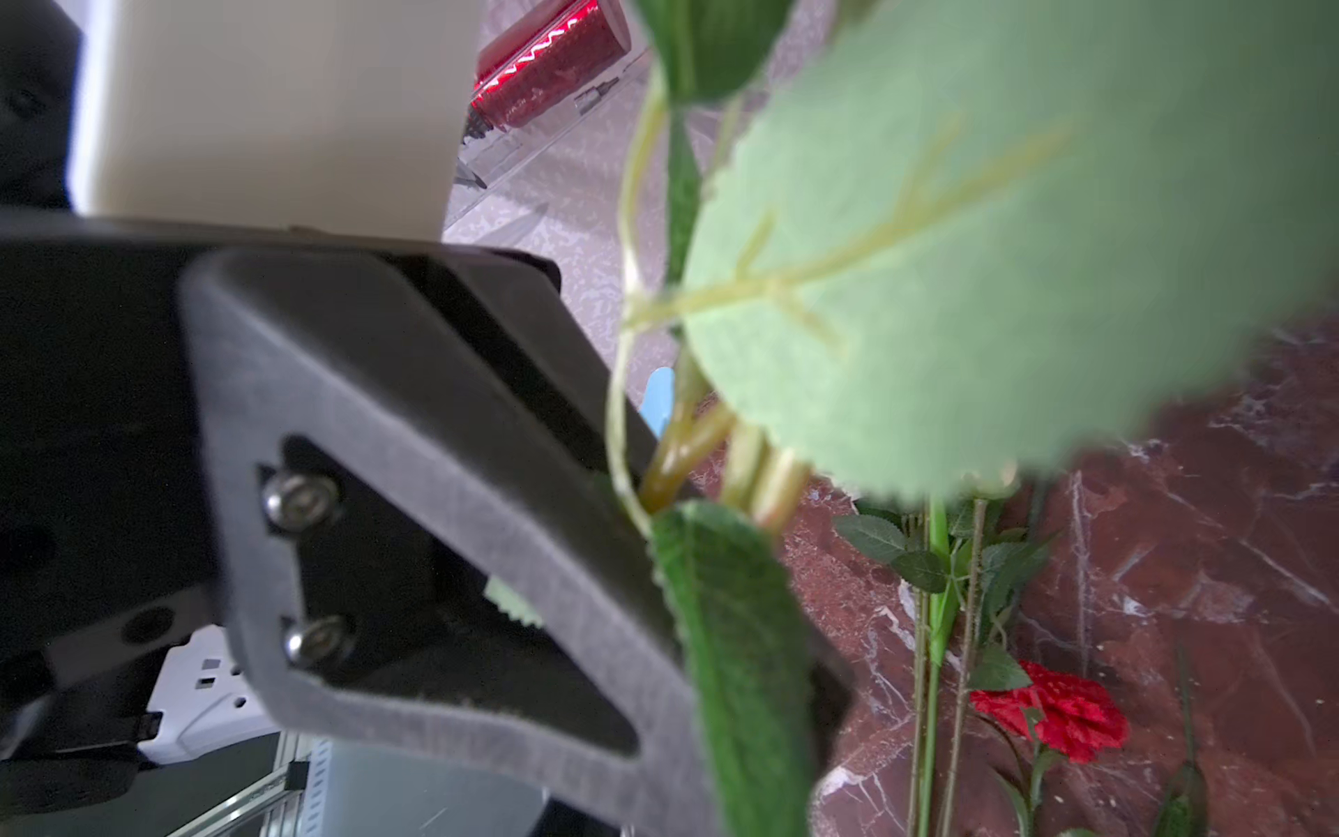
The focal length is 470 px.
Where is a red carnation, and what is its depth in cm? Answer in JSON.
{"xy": [1085, 725], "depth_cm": 26.5}
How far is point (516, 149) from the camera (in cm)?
35.0
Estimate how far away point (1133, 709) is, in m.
0.289
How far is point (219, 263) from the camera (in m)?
0.050
